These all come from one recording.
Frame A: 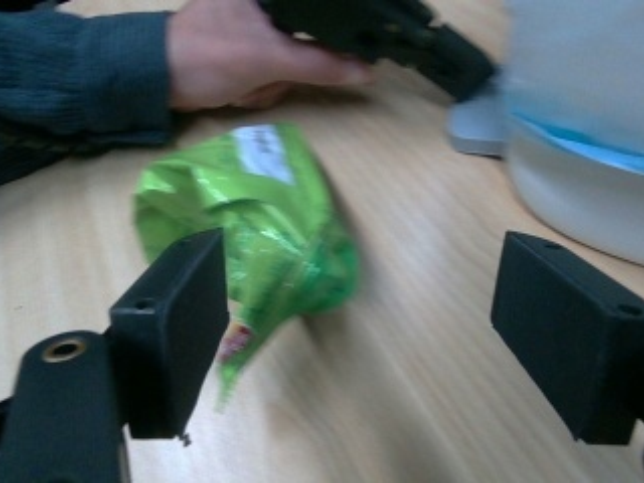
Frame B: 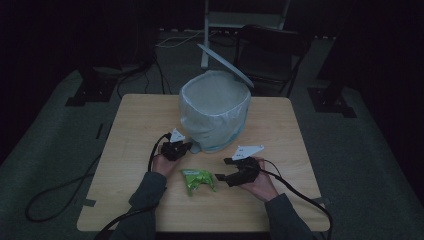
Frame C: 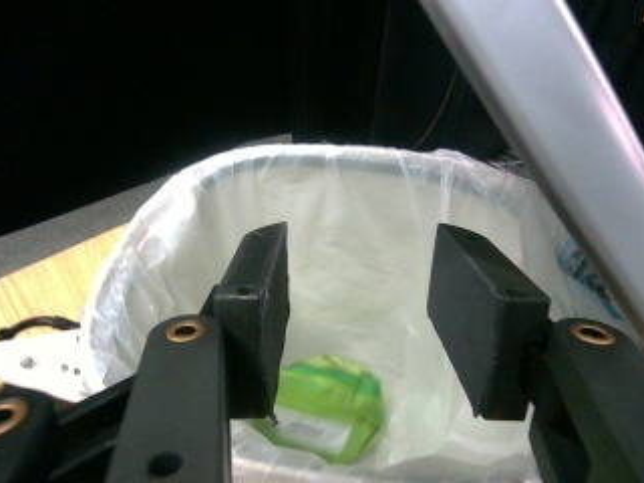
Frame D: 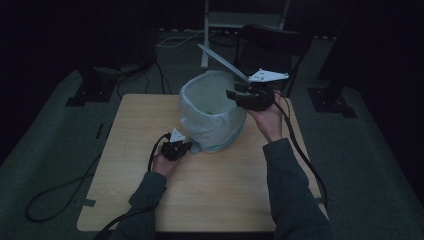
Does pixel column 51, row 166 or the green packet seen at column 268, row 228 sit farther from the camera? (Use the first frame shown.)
Pixel column 51, row 166
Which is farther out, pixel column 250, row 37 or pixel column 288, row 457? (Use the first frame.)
Pixel column 250, row 37
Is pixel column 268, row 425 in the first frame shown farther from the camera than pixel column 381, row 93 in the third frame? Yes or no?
No
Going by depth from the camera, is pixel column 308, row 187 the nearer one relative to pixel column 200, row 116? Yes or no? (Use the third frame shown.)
Yes
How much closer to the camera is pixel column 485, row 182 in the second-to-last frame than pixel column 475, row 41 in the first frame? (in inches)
2.4 inches
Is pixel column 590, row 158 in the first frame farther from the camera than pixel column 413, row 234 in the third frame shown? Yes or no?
No
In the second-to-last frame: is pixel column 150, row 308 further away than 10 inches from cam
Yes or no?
No
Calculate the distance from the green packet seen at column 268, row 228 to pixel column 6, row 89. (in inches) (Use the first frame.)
6.8 inches
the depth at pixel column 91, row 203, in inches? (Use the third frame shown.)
63.6 inches
